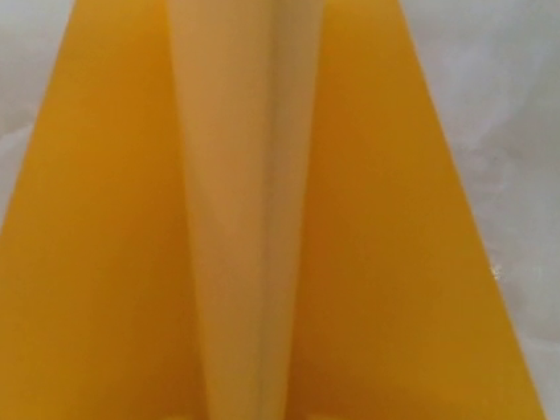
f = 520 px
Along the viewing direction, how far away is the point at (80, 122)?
9.6 cm
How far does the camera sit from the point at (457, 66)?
10.4 cm
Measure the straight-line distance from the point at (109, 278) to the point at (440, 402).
6.6 cm
